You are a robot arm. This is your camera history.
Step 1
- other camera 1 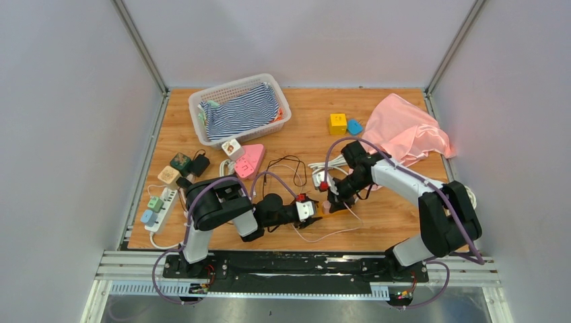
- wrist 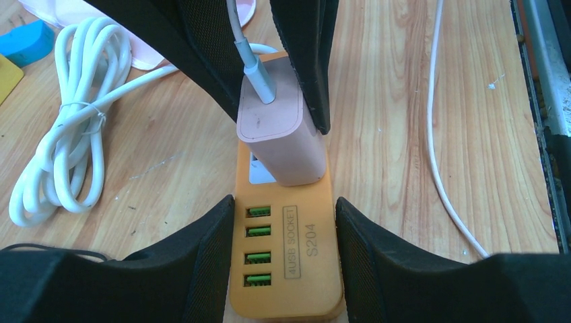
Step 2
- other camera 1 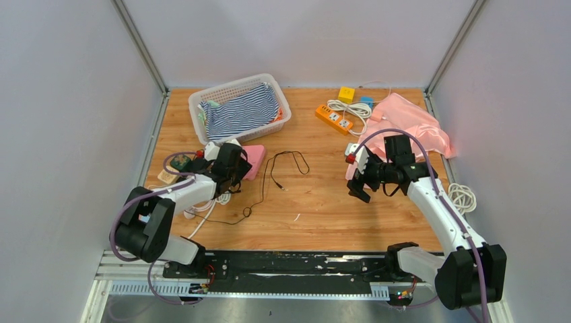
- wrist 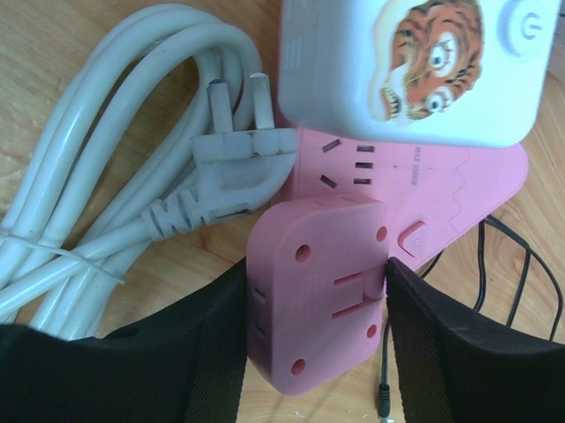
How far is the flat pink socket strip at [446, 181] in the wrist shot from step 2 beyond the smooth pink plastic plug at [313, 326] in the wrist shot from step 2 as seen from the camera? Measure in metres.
Approximately 0.030 meters
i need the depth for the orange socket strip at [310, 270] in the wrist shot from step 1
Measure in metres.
Approximately 0.121 meters
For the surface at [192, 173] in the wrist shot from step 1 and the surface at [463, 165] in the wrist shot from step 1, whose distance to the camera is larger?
The surface at [192, 173] in the wrist shot from step 1
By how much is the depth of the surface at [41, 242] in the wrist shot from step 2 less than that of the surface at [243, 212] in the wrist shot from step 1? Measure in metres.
0.020 meters
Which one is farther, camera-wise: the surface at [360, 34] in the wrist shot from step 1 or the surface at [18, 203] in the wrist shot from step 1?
The surface at [360, 34] in the wrist shot from step 1
